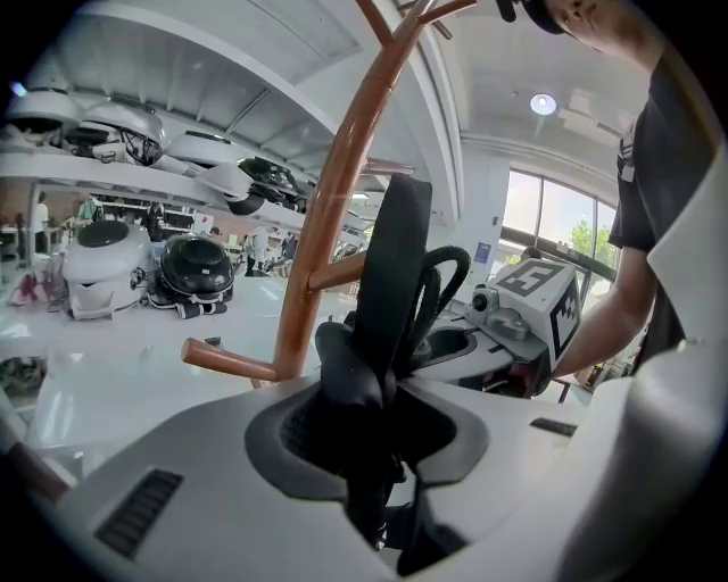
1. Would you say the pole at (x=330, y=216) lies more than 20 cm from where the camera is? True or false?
false
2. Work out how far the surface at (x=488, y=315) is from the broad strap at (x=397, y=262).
about 15 cm
